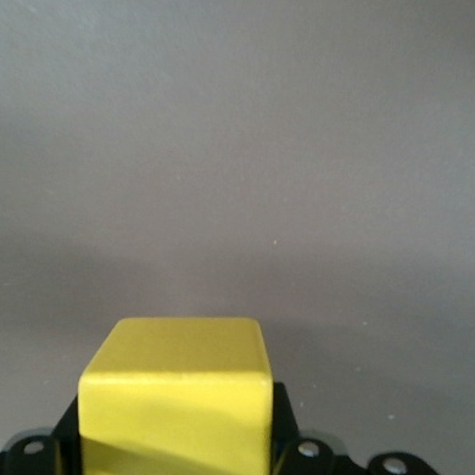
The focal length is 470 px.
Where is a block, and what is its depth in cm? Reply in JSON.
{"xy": [175, 390], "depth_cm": 12.2}
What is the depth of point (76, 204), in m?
0.25
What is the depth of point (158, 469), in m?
0.12
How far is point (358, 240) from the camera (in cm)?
24.7
